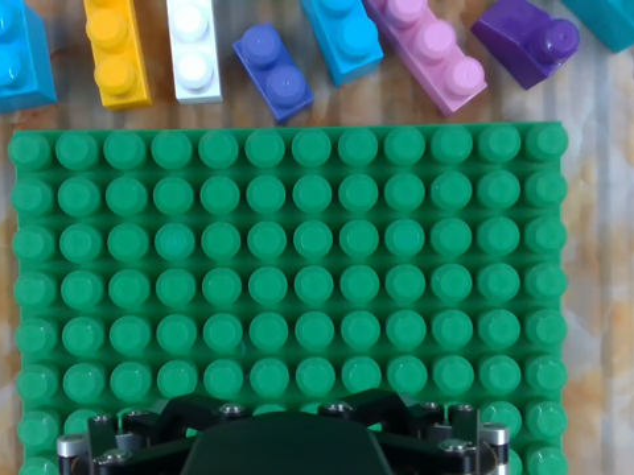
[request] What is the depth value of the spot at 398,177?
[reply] 41.1 centimeters
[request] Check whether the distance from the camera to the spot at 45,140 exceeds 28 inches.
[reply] nope
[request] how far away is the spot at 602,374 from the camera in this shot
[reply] 45.9 centimeters
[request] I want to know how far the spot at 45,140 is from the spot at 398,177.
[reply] 24.1 centimeters
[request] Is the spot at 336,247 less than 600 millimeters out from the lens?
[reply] yep
